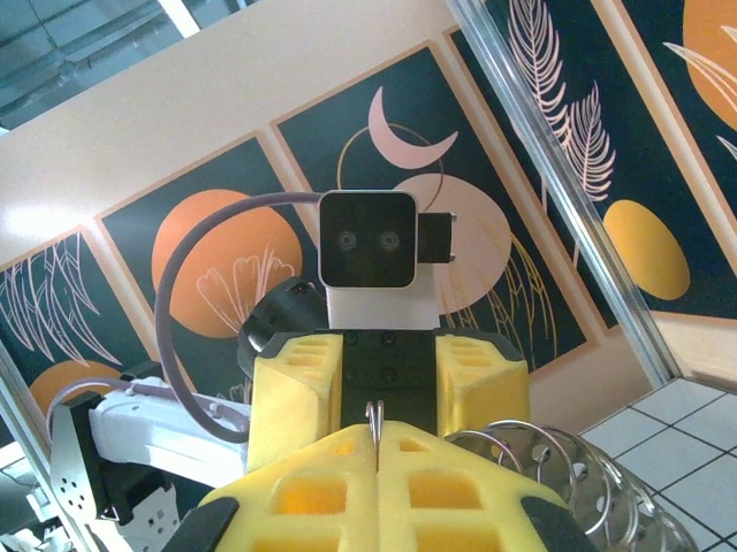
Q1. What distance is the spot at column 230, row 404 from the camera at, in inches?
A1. 14.6 in.

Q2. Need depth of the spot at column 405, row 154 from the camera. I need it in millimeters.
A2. 815 mm.

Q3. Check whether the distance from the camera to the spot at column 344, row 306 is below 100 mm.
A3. No.

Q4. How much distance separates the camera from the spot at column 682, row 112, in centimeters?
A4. 52.7 cm.

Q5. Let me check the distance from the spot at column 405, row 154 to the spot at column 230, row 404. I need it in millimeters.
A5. 580 mm.

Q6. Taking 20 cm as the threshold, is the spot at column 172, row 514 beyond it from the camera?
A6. Yes.

